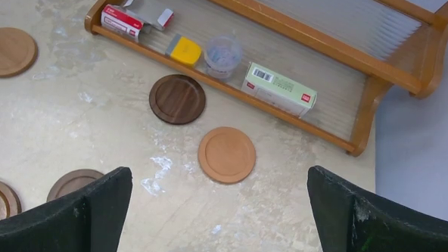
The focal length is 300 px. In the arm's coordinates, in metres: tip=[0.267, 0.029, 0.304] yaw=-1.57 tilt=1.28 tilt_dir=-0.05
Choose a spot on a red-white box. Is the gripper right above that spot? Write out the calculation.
Red-white box: pixel (122, 20)
Going straight down, the gripper lands at: (189, 228)
Gap right in the picture ≈ -0.122 m
Gap up in the picture ≈ 0.312 m
Picture right, in the arm's axes = (cos(yaw), sin(yaw)) = (cos(-1.57), sin(-1.57)) = (0.001, -1.000)
Picture up, in the arm's axes = (-sin(yaw), cos(yaw)) = (1.000, 0.001)
Move = gap right × picture right + gap up × picture up = -0.122 × (0.001, -1.000) + 0.312 × (1.000, 0.001) = (0.312, 0.122) m
Target = tip + move = (0.267, 0.029) + (0.312, 0.122) = (0.579, 0.151) m
Distance to move = √(0.312² + 0.122²) = 0.335 m
Lined up (within 0.02 m)? 0.335 ≥ 0.02, so no
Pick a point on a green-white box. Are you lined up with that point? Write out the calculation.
Green-white box: pixel (281, 89)
Going straight down, the gripper lands at: (189, 228)
Gap right in the picture ≈ 0.130 m
Gap up in the picture ≈ 0.200 m
Picture right, in the arm's axes = (cos(yaw), sin(yaw)) = (cos(-1.57), sin(-1.57)) = (0.001, -1.000)
Picture up, in the arm's axes = (-sin(yaw), cos(yaw)) = (1.000, 0.001)
Move = gap right × picture right + gap up × picture up = 0.130 × (0.001, -1.000) + 0.200 × (1.000, 0.001) = (0.200, -0.130) m
Target = tip + move = (0.267, 0.029) + (0.200, -0.130) = (0.467, -0.101) m
Distance to move = √(0.200² + (-0.130)²) = 0.239 m
Lined up (within 0.02 m)? 0.239 ≥ 0.02, so no
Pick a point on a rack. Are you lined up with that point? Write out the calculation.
Rack: pixel (368, 113)
Going straight down, the gripper lands at: (189, 228)
Gap right in the picture ≈ 0.288 m
Gap up in the picture ≈ 0.182 m
Picture right, in the arm's axes = (cos(yaw), sin(yaw)) = (cos(-1.57), sin(-1.57)) = (0.001, -1.000)
Picture up, in the arm's axes = (-sin(yaw), cos(yaw)) = (1.000, 0.001)
Move = gap right × picture right + gap up × picture up = 0.288 × (0.001, -1.000) + 0.182 × (1.000, 0.001) = (0.182, -0.288) m
Target = tip + move = (0.267, 0.029) + (0.182, -0.288) = (0.449, -0.259) m
Distance to move = √(0.182² + (-0.288)²) = 0.341 m
Lined up (within 0.02 m)? 0.341 ≥ 0.02, so no
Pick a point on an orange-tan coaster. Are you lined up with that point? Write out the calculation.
Orange-tan coaster: pixel (226, 154)
Going straight down, the gripper lands at: (189, 228)
Gap right in the picture ≈ 0.053 m
Gap up in the picture ≈ 0.109 m
Picture right, in the arm's axes = (cos(yaw), sin(yaw)) = (cos(-1.57), sin(-1.57)) = (0.001, -1.000)
Picture up, in the arm's axes = (-sin(yaw), cos(yaw)) = (1.000, 0.001)
Move = gap right × picture right + gap up × picture up = 0.053 × (0.001, -1.000) + 0.109 × (1.000, 0.001) = (0.109, -0.053) m
Target = tip + move = (0.267, 0.029) + (0.109, -0.053) = (0.376, -0.024) m
Distance to move = √(0.109² + (-0.053)²) = 0.121 m
Lined up (within 0.02 m)? 0.121 ≥ 0.02, so no
